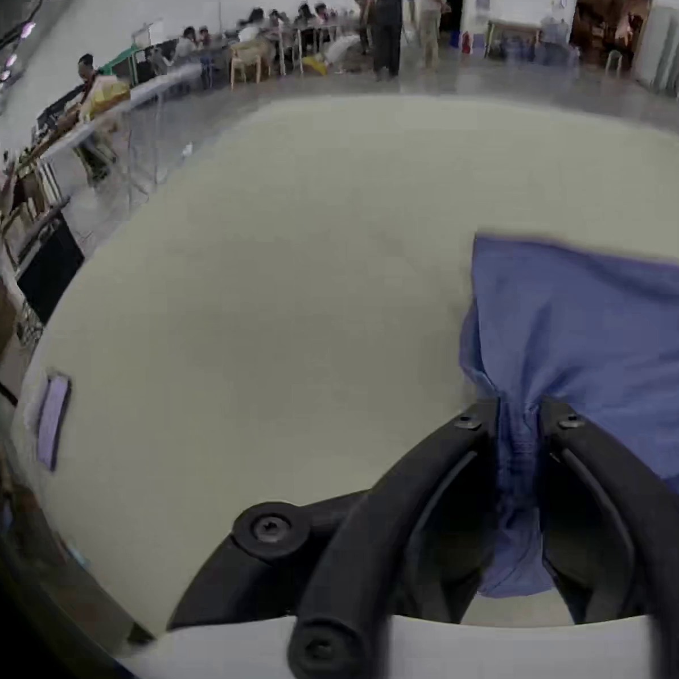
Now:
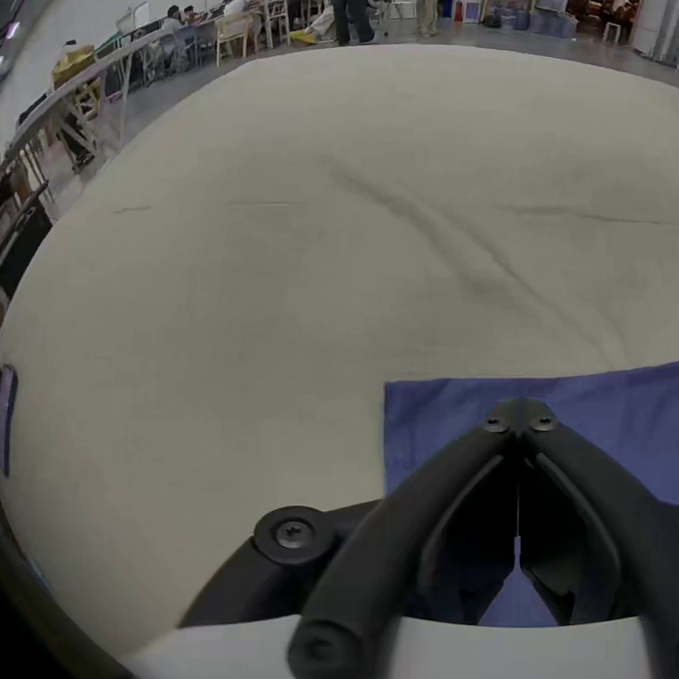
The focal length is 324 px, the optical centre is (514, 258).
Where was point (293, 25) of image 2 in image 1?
[306, 51]
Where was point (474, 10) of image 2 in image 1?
[480, 41]
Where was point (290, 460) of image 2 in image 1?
[356, 417]
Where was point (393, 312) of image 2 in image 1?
[420, 330]
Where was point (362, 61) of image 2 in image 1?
[375, 112]
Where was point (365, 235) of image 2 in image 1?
[399, 279]
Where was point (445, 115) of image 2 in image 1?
[452, 179]
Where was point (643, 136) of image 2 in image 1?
[613, 191]
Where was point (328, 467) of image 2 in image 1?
[380, 419]
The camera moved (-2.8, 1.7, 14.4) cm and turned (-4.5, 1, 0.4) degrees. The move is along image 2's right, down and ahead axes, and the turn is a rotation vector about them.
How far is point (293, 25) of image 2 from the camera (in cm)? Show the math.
In image 1: (306, 51)
Lens distortion: too large to triangulate
Depth ≈ 339.6 cm
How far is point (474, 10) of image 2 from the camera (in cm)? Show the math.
In image 1: (480, 41)
Lens distortion: too large to triangulate
Depth ≈ 481.2 cm
